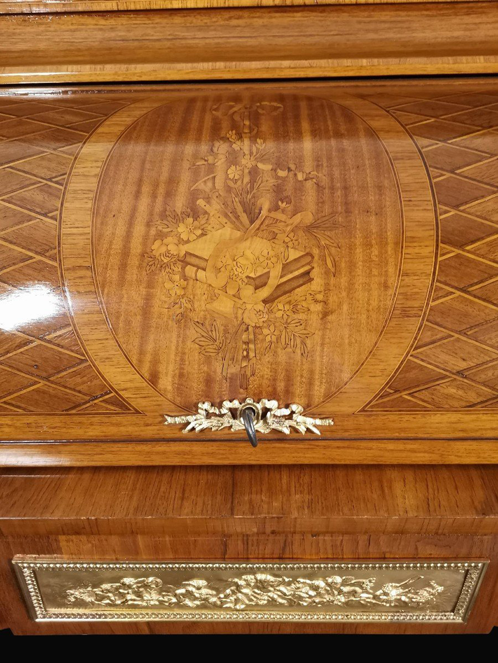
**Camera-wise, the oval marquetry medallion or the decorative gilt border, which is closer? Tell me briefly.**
The oval marquetry medallion is nearer the lens.

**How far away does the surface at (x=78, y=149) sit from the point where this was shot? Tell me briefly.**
Somewhere near 702mm.

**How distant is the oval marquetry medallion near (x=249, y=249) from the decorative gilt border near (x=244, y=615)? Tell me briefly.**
It's about 347mm.

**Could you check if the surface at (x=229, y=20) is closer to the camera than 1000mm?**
Yes

